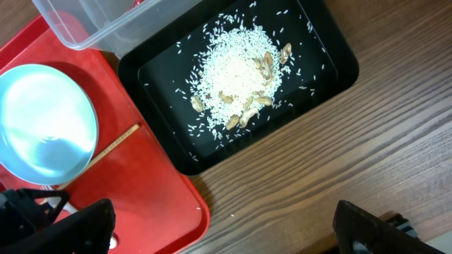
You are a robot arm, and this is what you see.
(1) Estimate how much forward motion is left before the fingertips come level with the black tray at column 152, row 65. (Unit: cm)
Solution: 27.0cm
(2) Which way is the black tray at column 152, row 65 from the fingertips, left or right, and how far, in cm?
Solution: 10.6cm left
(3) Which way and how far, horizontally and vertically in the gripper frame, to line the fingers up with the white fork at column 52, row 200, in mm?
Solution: 272mm left, 185mm down
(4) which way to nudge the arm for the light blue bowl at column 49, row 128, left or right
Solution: Left
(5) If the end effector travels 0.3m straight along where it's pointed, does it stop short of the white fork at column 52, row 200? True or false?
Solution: False
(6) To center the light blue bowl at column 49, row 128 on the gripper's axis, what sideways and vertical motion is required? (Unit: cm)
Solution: 27.7cm left, 8.0cm down
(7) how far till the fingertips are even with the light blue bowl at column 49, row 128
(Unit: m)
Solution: 0.251m
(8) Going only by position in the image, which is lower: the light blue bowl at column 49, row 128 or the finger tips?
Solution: The finger tips
